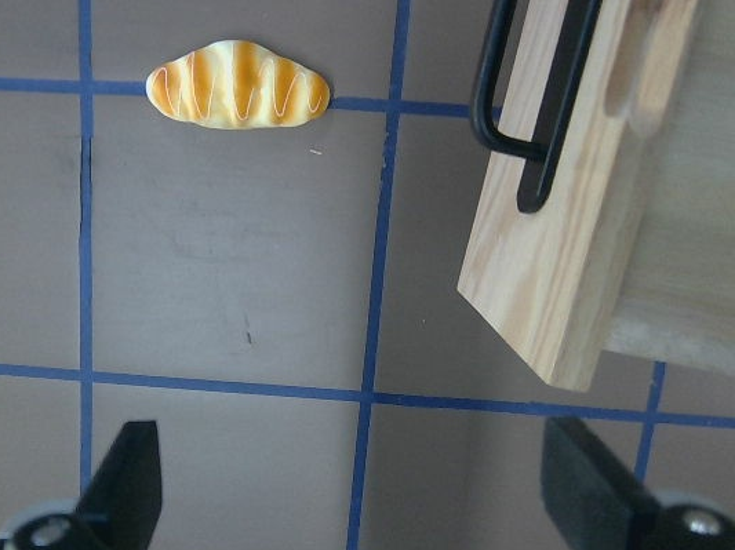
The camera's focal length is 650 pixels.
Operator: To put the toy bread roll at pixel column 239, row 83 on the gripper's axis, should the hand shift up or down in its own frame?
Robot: up
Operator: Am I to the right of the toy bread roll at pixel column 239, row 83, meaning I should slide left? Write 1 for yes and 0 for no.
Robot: 1
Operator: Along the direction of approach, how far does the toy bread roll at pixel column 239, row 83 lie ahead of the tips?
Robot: 313 mm
